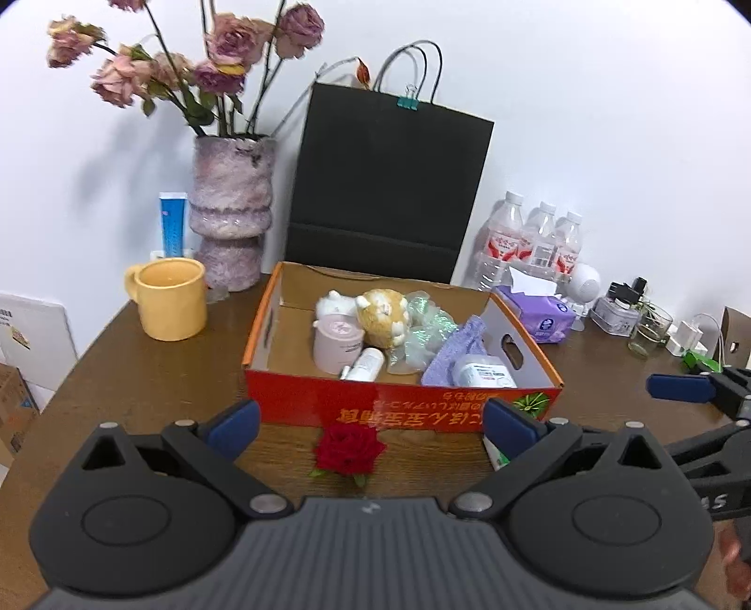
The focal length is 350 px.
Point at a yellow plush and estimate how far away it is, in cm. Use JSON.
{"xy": [381, 308], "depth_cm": 37.8}
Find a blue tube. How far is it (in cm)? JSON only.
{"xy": [173, 202], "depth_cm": 45.8}
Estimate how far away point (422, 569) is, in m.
0.042
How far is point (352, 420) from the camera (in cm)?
32.7
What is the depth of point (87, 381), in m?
0.296
